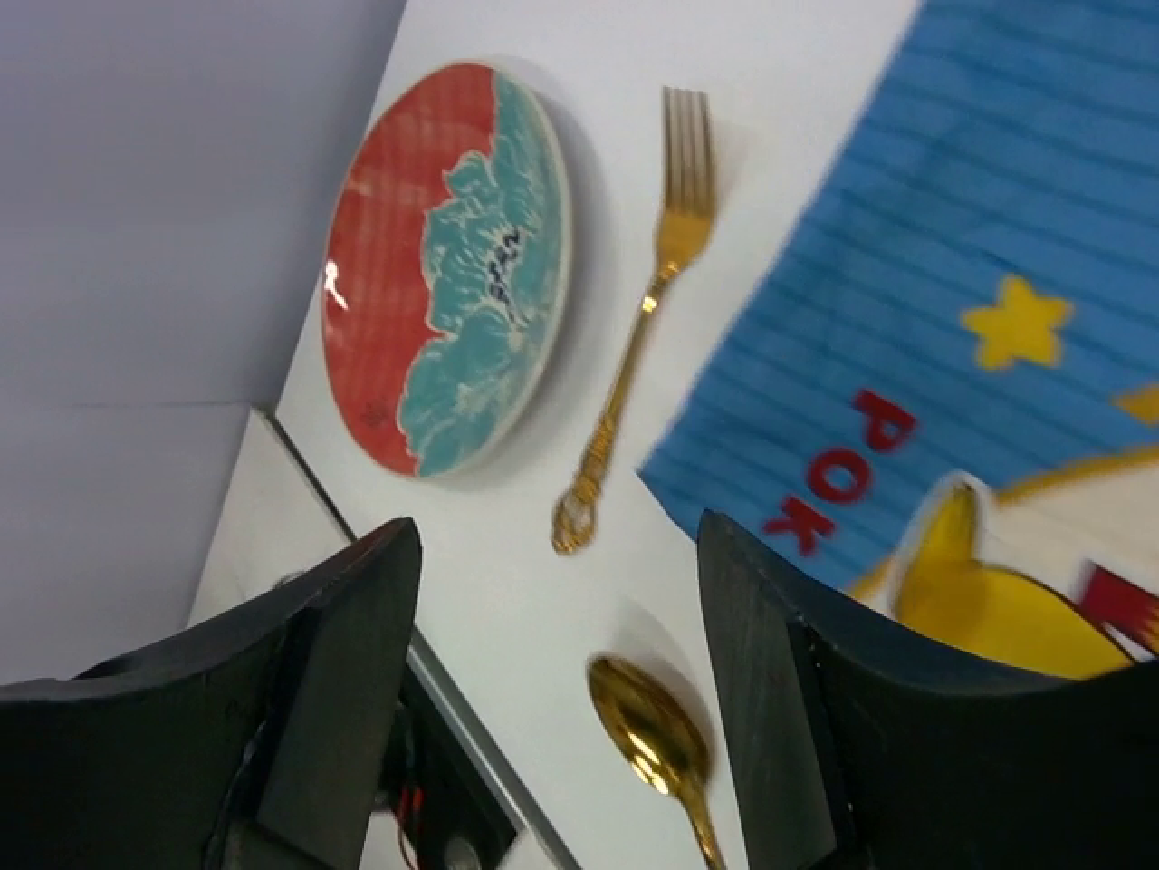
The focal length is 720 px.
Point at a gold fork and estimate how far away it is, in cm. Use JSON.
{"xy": [690, 173], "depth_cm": 28.2}
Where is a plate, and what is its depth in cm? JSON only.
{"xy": [448, 254], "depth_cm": 37.3}
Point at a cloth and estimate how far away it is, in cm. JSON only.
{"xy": [951, 318], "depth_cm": 21.4}
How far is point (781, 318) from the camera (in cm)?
23.9
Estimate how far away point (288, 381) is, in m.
0.526
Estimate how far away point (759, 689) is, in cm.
10.3
